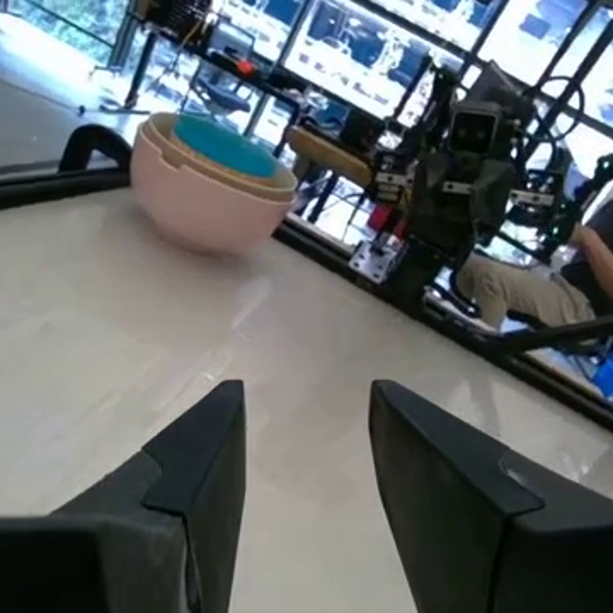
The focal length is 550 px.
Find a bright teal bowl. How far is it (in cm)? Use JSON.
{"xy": [208, 138], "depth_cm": 59.8}
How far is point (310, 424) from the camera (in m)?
0.416
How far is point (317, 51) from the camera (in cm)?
353.5
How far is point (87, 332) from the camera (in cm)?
38.7
